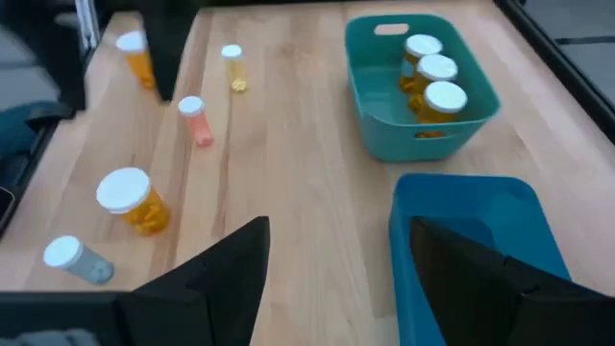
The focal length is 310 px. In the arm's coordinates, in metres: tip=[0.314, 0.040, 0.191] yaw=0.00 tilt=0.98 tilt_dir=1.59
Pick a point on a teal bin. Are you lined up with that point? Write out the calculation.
Teal bin: pixel (389, 128)
Going straight down, the gripper lands at: (328, 329)
Error right in the image ≈ 0.067 m
Error up in the image ≈ 0.174 m
Image right, in the arm's axes = (cos(yaw), sin(yaw)) = (cos(0.00), sin(0.00)) = (1.000, 0.000)
Image up, in the arm's axes = (-sin(yaw), cos(yaw)) = (0.000, 1.000)
Move = error right * image right + error up * image up = 0.067 * (1.000, 0.000) + 0.174 * (0.000, 1.000) = (0.067, 0.174) m
Target = tip + move = (0.314, 0.040) + (0.067, 0.174) = (0.381, 0.214) m
Distance to move = sqrt(0.067^2 + 0.174^2) = 0.186 m
Lined up (within 0.02 m)? 0.186 >= 0.02, so no
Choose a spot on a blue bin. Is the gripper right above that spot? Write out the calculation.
Blue bin: pixel (485, 207)
Going straight down, the gripper lands at: (328, 329)
Error right in the image ≈ 0.164 m
Error up in the image ≈ 0.109 m
Image right, in the arm's axes = (cos(yaw), sin(yaw)) = (cos(0.00), sin(0.00)) = (1.000, 0.000)
Image up, in the arm's axes = (-sin(yaw), cos(yaw)) = (0.000, 1.000)
Move = error right * image right + error up * image up = 0.164 * (1.000, 0.000) + 0.109 * (0.000, 1.000) = (0.164, 0.109) m
Target = tip + move = (0.314, 0.040) + (0.164, 0.109) = (0.478, 0.149) m
Distance to move = sqrt(0.164^2 + 0.109^2) = 0.197 m
Lined up (within 0.02 m)? 0.197 >= 0.02, so no
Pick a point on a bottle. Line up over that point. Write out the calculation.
Bottle: pixel (190, 106)
Going straight down, the gripper lands at: (328, 329)
Error right in the image ≈ -0.146 m
Error up in the image ≈ 0.213 m
Image right, in the arm's axes = (cos(yaw), sin(yaw)) = (cos(0.00), sin(0.00)) = (1.000, 0.000)
Image up, in the arm's axes = (-sin(yaw), cos(yaw)) = (0.000, 1.000)
Move = error right * image right + error up * image up = -0.146 * (1.000, 0.000) + 0.213 * (0.000, 1.000) = (-0.146, 0.213) m
Target = tip + move = (0.314, 0.040) + (-0.146, 0.213) = (0.168, 0.253) m
Distance to move = sqrt((-0.146)^2 + 0.213^2) = 0.258 m
Already lined up (within 0.02 m)? 0.258 >= 0.02, so no
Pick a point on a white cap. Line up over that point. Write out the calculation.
White cap: pixel (122, 191)
Going straight down, the gripper lands at: (328, 329)
Error right in the image ≈ -0.181 m
Error up in the image ≈ 0.100 m
Image right, in the arm's axes = (cos(yaw), sin(yaw)) = (cos(0.00), sin(0.00)) = (1.000, 0.000)
Image up, in the arm's axes = (-sin(yaw), cos(yaw)) = (0.000, 1.000)
Move = error right * image right + error up * image up = -0.181 * (1.000, 0.000) + 0.100 * (0.000, 1.000) = (-0.181, 0.100) m
Target = tip + move = (0.314, 0.040) + (-0.181, 0.100) = (0.133, 0.140) m
Distance to move = sqrt((-0.181)^2 + 0.100^2) = 0.207 m
Already lined up (within 0.02 m)? 0.207 >= 0.02, so no
